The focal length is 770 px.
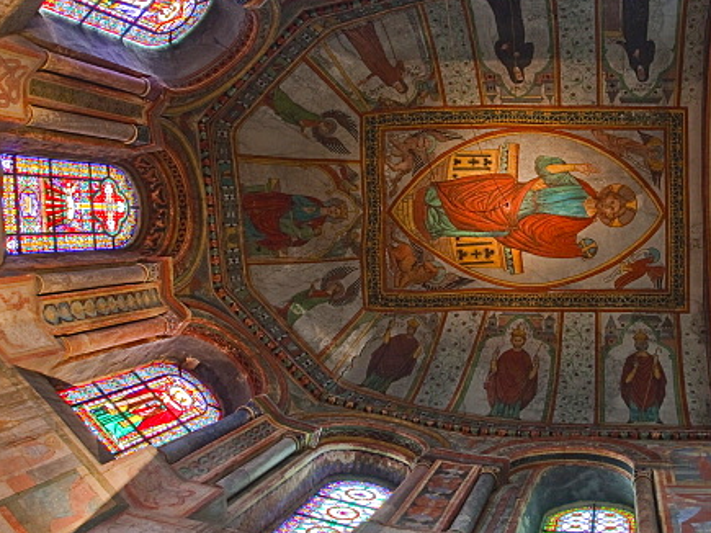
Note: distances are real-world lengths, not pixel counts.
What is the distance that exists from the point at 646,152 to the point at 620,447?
14.4 feet

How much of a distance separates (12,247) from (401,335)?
18.1ft

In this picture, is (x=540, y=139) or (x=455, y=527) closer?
(x=455, y=527)

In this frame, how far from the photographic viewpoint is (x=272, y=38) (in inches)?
428

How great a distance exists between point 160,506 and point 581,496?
496 cm

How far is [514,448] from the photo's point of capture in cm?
1034

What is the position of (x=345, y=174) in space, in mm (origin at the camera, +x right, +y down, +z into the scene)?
(-79, -1484, 12371)

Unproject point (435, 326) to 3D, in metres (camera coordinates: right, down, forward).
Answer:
(1.35, 0.94, 12.32)

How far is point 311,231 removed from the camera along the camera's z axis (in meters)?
12.5

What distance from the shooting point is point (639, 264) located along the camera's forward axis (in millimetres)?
11364

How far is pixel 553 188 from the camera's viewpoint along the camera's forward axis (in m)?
11.6

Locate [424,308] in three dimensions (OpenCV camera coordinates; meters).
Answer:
(1.17, 0.66, 12.42)

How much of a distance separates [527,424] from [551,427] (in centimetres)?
36

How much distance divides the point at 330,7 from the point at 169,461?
6135 millimetres

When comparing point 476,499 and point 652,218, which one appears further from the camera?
point 652,218

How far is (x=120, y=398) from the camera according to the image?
1035 cm

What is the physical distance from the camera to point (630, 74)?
10.6 meters

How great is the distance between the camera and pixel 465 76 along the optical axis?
1147 cm

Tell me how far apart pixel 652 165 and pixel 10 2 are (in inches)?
331

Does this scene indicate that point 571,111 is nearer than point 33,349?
No

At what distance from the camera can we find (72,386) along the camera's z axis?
9745 millimetres
